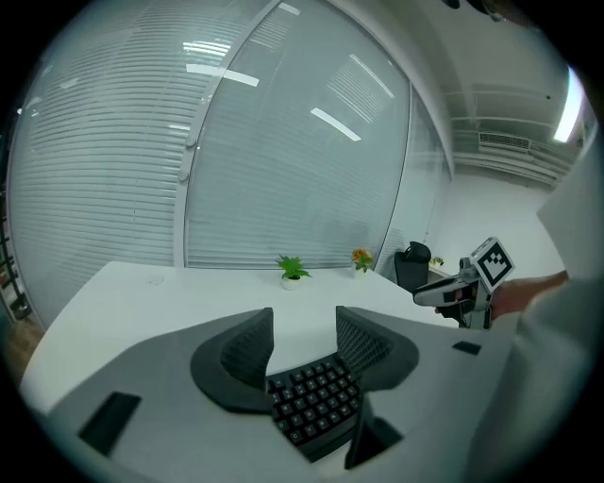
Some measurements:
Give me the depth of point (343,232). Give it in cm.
The depth is 68.3cm.
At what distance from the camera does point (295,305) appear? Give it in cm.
I'd estimate 37.4cm.
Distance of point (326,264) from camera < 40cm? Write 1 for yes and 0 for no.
0
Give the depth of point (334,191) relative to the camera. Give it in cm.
I'd estimate 58.7cm.
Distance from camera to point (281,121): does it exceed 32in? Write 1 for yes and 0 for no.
0
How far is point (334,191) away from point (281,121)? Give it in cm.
About 34.0cm apart.
